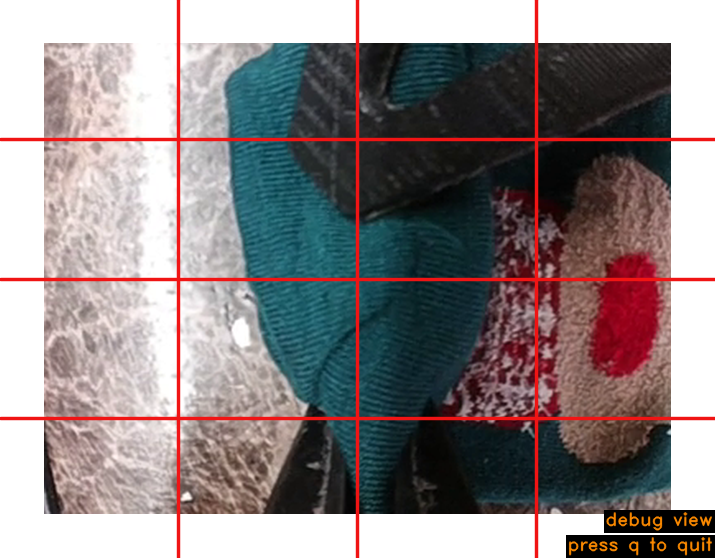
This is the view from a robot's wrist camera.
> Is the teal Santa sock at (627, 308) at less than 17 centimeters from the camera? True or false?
True
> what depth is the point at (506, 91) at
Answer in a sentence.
In camera coordinates, the point at (506, 91) has a depth of 5.5 centimeters.
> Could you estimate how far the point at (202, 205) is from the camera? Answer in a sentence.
The point at (202, 205) lies at roughly 9.4 centimeters from the camera.
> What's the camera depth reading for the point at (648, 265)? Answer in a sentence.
Looking through the camera, the point at (648, 265) is about 9.2 centimeters away.
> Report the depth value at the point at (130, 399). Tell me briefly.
The depth of the point at (130, 399) is 9.6 centimeters.
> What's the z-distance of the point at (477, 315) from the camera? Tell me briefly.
The depth of the point at (477, 315) is 7.9 centimeters.
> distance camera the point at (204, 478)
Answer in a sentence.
The point at (204, 478) has a depth from the camera of 9.8 centimeters.
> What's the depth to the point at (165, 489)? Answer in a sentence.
Measured from the camera, the point at (165, 489) is 9.8 centimeters away.
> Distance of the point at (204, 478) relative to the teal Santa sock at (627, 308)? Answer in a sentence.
The distance of the teal Santa sock at (627, 308) from the point at (204, 478) is about 8.2 centimeters.
